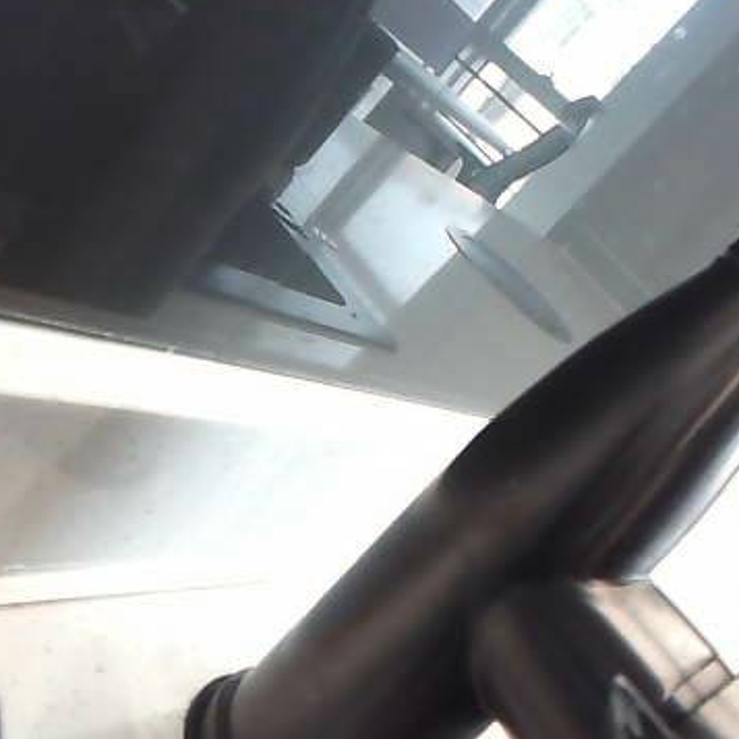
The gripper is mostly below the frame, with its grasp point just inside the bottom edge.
Prompt: Under 7 cm from my fingertips to the faucet at (601, 446)? Write 1 for yes and 0 for no.
Response: 0

